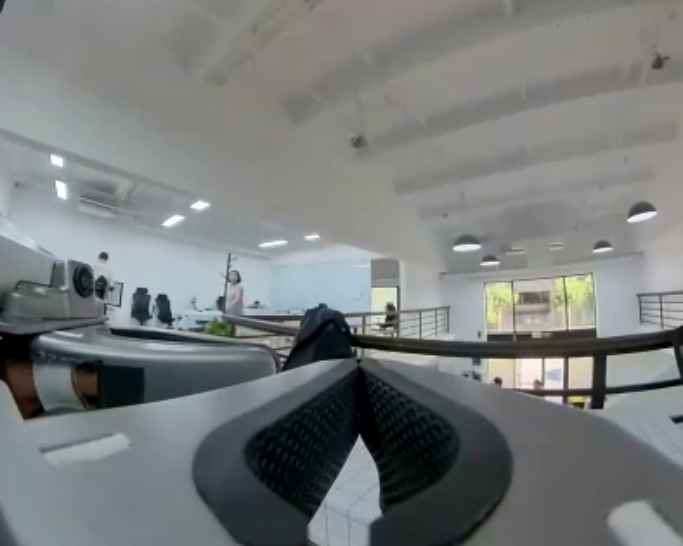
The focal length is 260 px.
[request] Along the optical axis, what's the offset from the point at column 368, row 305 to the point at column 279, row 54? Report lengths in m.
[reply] -4.11 m.
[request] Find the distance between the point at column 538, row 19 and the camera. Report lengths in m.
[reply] 1.25 m.
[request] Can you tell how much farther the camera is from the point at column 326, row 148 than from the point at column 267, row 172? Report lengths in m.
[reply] 0.64 m.
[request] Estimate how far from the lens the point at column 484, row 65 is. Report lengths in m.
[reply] 1.99 m.
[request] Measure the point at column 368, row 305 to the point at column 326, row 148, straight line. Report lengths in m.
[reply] 3.72 m.
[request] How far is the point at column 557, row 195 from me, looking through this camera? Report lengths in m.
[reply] 3.79 m.
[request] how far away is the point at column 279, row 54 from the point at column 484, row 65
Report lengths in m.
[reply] 2.16 m.
